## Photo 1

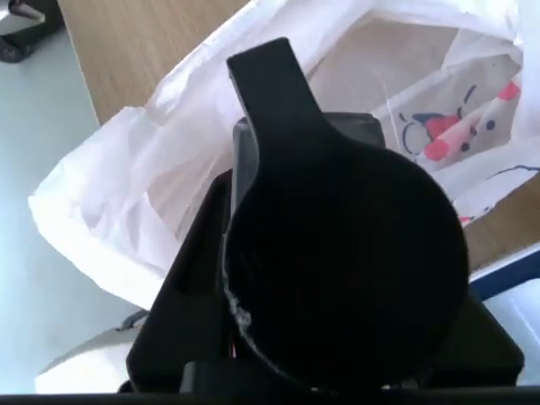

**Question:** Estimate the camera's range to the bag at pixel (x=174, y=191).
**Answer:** 302 mm

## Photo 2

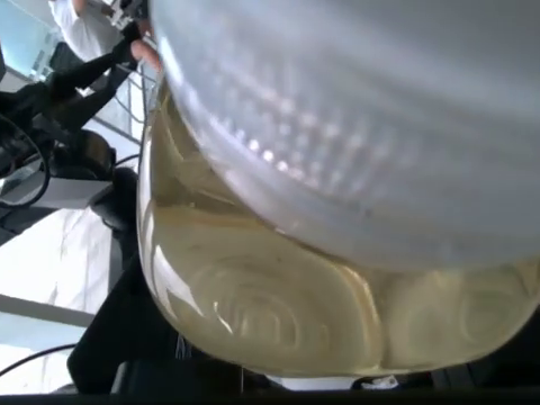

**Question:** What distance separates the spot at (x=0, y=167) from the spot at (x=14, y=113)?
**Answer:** 67 mm

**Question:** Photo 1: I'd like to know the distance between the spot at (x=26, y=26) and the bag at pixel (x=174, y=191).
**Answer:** 1451 mm

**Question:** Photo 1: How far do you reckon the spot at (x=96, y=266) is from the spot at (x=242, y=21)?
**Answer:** 192 mm

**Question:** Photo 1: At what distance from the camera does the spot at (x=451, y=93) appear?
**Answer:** 282 mm

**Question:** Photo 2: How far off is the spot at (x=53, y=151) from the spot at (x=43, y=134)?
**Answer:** 22 mm

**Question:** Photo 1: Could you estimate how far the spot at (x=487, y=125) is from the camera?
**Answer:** 259 mm

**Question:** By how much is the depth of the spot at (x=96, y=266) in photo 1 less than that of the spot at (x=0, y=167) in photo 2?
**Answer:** 178 mm

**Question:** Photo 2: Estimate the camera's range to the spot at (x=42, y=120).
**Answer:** 412 mm

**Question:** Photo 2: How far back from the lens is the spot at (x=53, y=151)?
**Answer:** 435 mm

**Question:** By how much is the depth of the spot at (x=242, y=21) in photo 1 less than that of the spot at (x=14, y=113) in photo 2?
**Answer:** 154 mm

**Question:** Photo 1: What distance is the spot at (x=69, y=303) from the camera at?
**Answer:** 1191 mm

